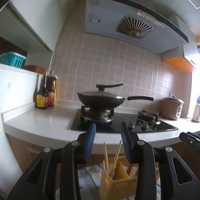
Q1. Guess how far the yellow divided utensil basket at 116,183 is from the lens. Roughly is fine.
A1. 0.13 metres

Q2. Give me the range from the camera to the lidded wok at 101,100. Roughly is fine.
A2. 0.50 metres

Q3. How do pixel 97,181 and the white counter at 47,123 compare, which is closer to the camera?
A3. Pixel 97,181

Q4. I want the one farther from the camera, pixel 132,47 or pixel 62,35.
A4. Pixel 132,47

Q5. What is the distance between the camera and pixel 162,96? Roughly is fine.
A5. 1.01 metres

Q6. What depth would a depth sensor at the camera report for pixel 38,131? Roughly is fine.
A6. 0.31 metres

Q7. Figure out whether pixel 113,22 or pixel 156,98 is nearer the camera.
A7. Pixel 113,22

